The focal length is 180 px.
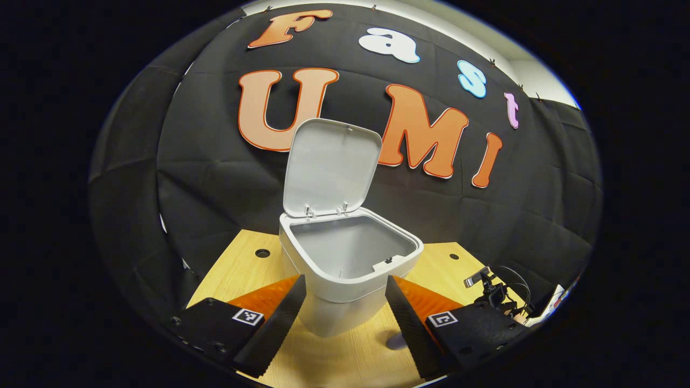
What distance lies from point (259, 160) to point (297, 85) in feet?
1.061

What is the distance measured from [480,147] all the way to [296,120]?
0.813 m

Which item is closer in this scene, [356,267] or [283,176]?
[356,267]

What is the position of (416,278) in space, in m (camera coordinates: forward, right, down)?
(0.575, 0.288, 0.352)

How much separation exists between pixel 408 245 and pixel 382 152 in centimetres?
36.6

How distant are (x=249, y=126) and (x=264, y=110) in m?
0.080

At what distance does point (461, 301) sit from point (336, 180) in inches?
25.98

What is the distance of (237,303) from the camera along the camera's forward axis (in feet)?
0.268

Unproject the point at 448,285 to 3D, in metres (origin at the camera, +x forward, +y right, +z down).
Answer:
(0.521, 0.425, 0.391)

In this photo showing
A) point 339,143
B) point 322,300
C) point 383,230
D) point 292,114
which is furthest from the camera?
point 292,114

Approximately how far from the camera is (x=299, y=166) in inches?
11.97

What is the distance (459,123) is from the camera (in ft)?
1.737

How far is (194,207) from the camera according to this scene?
1.796 ft

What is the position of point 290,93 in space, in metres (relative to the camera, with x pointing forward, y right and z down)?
(0.435, -0.170, -0.387)

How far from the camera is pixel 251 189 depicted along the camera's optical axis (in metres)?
0.605

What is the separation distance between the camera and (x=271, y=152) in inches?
21.37

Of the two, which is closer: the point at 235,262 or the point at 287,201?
the point at 287,201

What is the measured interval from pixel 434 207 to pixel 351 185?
509mm

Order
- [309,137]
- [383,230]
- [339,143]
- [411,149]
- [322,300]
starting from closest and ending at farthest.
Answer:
[322,300]
[309,137]
[339,143]
[383,230]
[411,149]

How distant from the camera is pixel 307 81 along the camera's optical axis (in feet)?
1.333

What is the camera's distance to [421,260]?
0.702m

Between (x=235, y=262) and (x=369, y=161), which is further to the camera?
(x=235, y=262)

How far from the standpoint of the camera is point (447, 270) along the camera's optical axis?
619 millimetres
